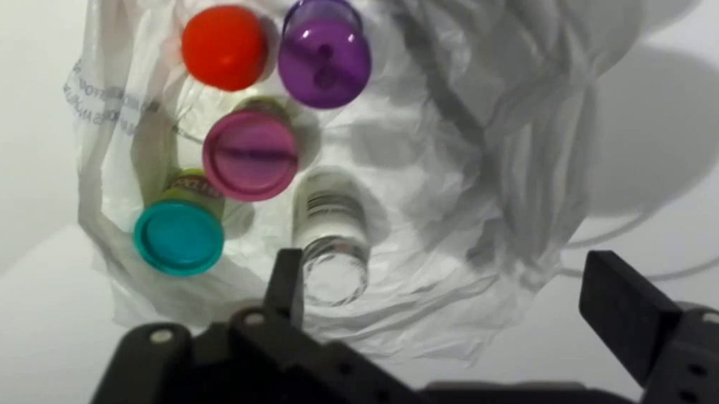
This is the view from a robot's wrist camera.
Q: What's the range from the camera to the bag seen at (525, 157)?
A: Roughly 31.0 cm
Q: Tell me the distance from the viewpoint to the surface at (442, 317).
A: Roughly 38.6 cm
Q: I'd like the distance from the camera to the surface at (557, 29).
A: Roughly 25.3 cm
